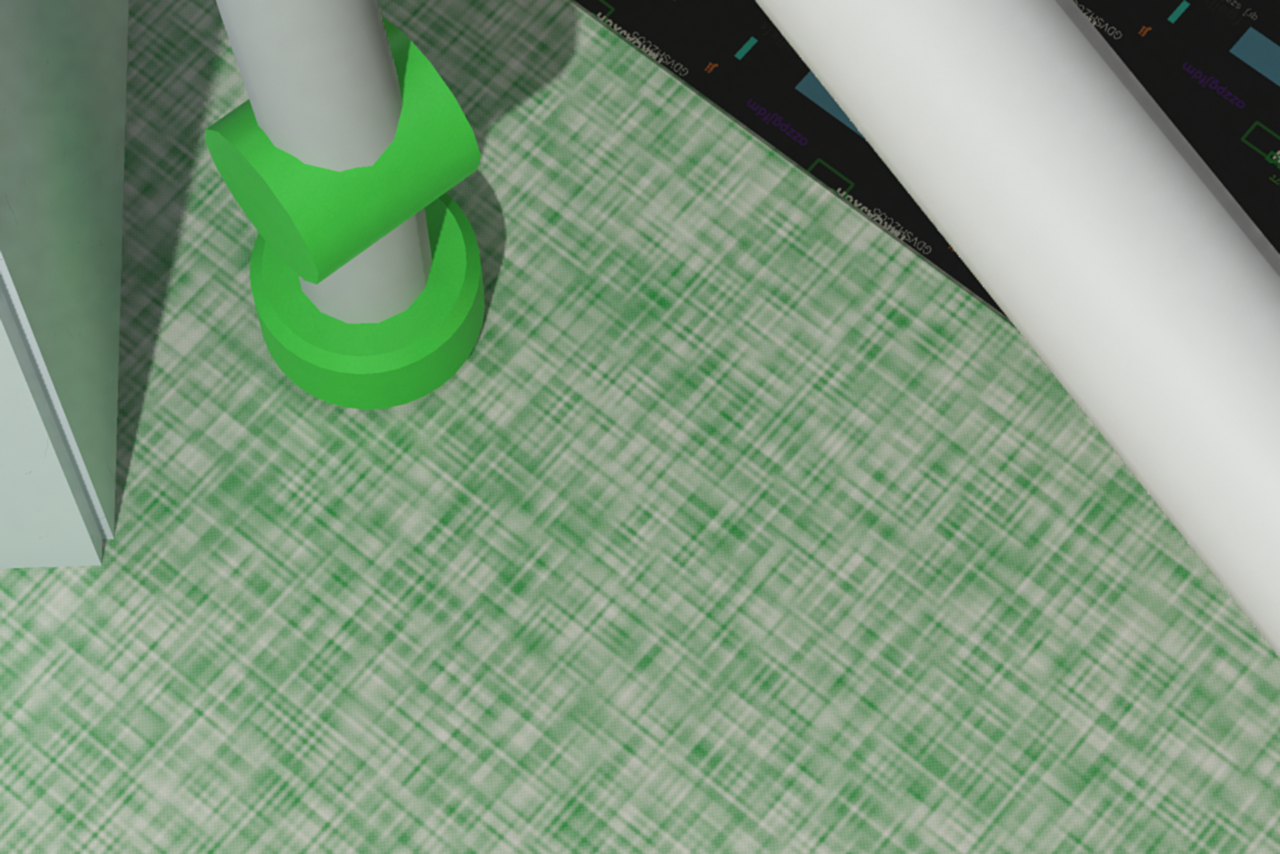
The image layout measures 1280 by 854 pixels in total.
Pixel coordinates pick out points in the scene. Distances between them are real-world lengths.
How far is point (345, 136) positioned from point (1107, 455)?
0.266m

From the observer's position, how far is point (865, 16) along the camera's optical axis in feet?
1.956

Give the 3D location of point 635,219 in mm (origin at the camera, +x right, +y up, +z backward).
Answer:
(-1, 65, -1151)

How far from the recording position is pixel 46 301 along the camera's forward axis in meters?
0.997

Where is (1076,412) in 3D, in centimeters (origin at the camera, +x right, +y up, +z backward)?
(13.3, 0.4, -112.4)

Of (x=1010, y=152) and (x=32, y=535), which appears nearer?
(x=1010, y=152)

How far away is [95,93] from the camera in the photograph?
3.615ft

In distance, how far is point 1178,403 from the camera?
585mm

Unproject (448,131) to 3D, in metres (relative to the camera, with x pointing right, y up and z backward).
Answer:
(-0.053, 0.082, -1.023)

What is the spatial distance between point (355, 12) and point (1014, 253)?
15.78 inches

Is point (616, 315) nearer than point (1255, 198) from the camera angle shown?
Yes

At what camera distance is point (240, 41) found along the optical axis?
967mm

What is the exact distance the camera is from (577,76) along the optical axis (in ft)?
3.840

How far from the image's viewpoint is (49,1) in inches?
40.09

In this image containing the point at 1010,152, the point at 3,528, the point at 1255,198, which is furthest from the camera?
the point at 1255,198

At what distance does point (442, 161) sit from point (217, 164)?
0.067 meters

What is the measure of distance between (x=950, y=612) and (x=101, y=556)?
254mm

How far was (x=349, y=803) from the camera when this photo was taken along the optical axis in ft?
3.539

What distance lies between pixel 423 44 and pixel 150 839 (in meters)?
0.272

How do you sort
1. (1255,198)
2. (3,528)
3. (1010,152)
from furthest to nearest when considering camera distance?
1. (1255,198)
2. (3,528)
3. (1010,152)

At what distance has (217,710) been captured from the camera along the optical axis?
1.090 meters

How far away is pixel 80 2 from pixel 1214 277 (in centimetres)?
56.2

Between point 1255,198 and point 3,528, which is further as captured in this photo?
point 1255,198
